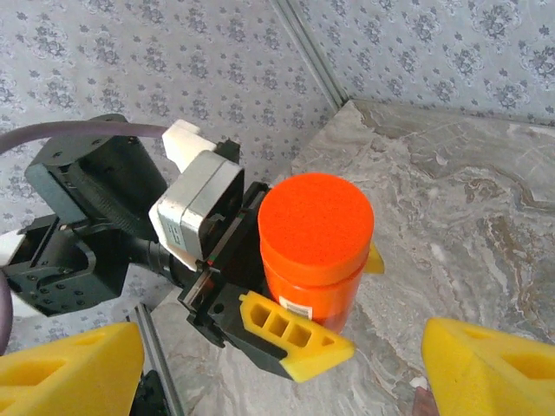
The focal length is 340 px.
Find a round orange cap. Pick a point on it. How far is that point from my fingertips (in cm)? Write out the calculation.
Where the fingertips would meet: at (282, 336), depth: about 9.3 cm
Round orange cap: at (315, 217), depth: about 14.5 cm
Ahead = object depth - fingertip depth = 14.5 - 9.3 = 5.2 cm
Right of the fingertips: about 1.5 cm
Down from the fingertips: about -3.2 cm
Distance = sqrt(ahead^2 + right^2 + down^2) = sqrt(5.2^2 + 1.5^2 + (-3.2)^2) = 6.3 cm
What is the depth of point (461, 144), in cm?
57.5
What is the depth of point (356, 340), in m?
0.470
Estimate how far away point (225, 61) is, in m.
0.736
